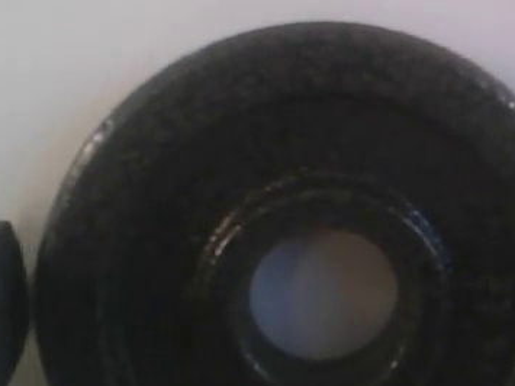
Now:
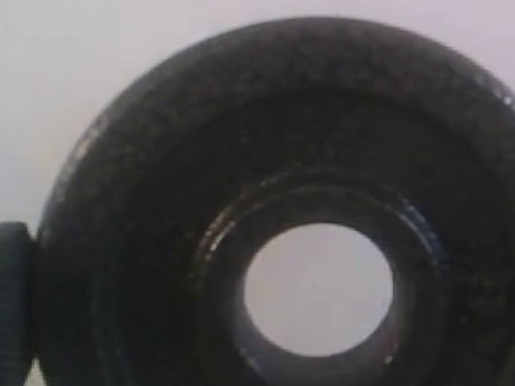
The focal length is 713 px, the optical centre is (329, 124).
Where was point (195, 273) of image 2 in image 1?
moved
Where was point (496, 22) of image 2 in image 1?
out of view
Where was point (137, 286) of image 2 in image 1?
moved
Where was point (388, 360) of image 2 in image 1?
on the gripper
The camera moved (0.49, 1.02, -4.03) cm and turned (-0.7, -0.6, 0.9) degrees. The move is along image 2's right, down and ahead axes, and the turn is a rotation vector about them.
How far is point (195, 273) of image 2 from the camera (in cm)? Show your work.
Same point in image 1: it moved, so can't triangulate
Depth ~ 9.6 cm
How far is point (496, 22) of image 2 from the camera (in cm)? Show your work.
Same point in image 1: out of view, so can't triangulate
Depth ~ 18.0 cm
